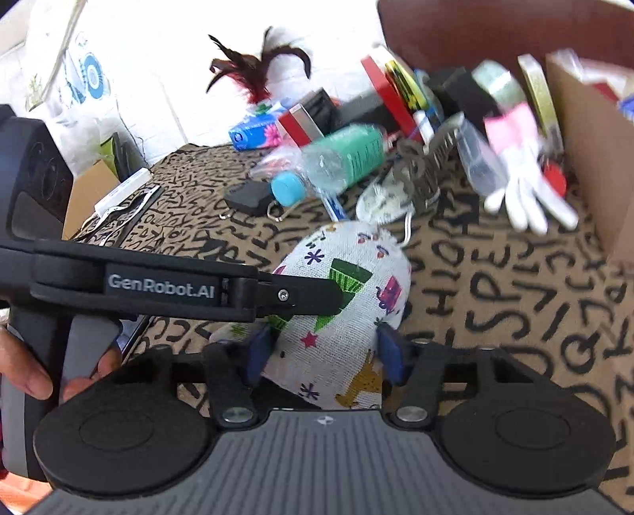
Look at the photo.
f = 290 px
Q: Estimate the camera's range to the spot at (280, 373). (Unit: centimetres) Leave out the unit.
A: 12.4
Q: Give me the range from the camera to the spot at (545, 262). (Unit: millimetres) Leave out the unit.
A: 179
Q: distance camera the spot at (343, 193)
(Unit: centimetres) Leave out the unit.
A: 34.1
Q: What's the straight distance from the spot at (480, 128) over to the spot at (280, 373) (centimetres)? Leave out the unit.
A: 37.8
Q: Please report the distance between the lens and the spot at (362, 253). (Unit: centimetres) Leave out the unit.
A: 15.3
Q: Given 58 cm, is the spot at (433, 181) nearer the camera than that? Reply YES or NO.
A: YES
